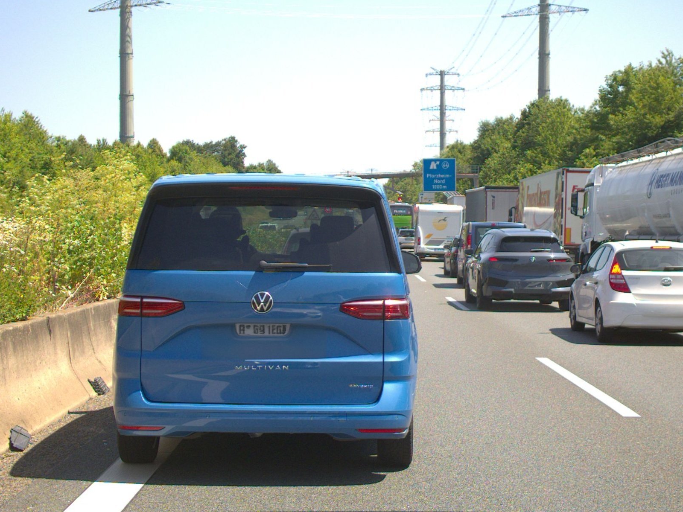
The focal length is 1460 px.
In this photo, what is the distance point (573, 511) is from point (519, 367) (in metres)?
8.85

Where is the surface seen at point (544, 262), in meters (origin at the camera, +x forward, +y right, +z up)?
(29.23, 4.05, -0.13)

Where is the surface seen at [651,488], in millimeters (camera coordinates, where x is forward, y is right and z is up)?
(8868, 1882, -1404)

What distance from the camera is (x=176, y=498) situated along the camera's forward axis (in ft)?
27.7

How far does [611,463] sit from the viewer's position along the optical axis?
384 inches

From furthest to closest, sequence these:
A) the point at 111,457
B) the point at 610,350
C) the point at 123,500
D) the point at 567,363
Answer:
1. the point at 610,350
2. the point at 567,363
3. the point at 111,457
4. the point at 123,500

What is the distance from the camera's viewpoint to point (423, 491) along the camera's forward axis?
8650 mm

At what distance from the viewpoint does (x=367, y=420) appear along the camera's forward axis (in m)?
8.52

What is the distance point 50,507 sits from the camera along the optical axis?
804 centimetres

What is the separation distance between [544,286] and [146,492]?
21.4 meters

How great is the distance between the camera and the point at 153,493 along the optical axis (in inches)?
333

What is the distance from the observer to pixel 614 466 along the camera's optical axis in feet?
32.0

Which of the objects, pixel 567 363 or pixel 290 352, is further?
pixel 567 363

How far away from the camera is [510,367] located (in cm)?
1693

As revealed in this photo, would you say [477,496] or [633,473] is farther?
[633,473]

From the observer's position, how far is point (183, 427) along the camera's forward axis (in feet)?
27.9

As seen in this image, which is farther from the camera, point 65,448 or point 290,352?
point 65,448

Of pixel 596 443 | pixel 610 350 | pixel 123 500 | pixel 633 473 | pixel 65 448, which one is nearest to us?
pixel 123 500

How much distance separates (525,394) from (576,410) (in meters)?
1.42

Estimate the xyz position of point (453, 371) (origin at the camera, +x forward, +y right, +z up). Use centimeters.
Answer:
(1628, 124, -128)

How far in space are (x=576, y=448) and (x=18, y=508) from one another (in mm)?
4328

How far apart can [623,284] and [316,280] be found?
12725 millimetres

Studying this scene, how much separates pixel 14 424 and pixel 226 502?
2.47 meters
